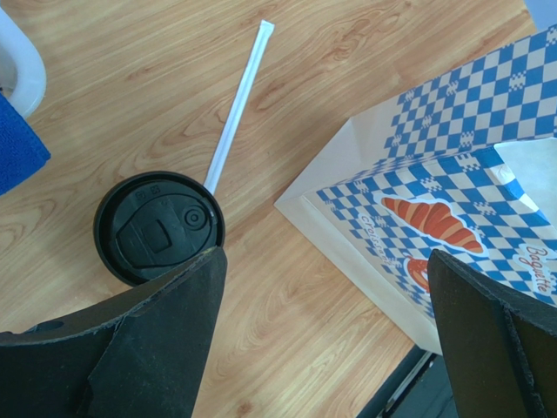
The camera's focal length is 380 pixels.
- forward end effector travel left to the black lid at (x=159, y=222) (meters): 0.08
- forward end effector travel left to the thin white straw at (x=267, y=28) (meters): 0.35
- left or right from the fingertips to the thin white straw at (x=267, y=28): left
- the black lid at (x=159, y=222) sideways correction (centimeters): left 12
